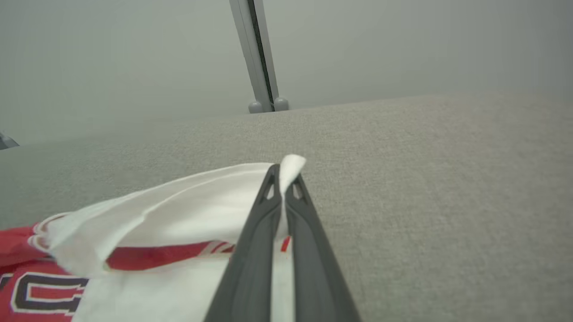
**Can you tell if the point at (252, 125) is closer to the camera than the point at (178, 100)?**
yes

**Where in the image do you see a metal post, and how far from the camera (in cm)?**
(259, 57), 52.0 centimeters

